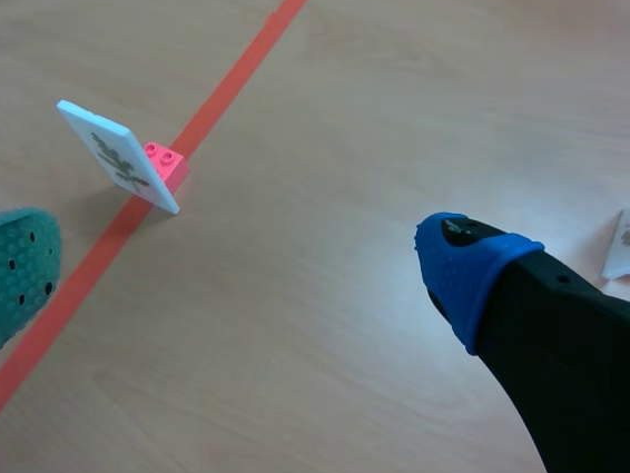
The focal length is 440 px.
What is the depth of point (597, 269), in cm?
27.4
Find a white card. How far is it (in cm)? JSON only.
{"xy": [111, 143], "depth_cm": 26.1}
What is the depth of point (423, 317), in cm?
27.1
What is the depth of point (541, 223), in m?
0.291
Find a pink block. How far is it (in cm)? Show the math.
Location: (170, 165)
Opposite edges: (156, 143), (182, 181)
Span in the image = sqrt((182 - 156)**2 + (181 - 143)**2) = 46 px
True span ~ 3.4 cm
Distance = focal length * true span / span in the image = 440 * 3.4 / 46 = 32.5 cm
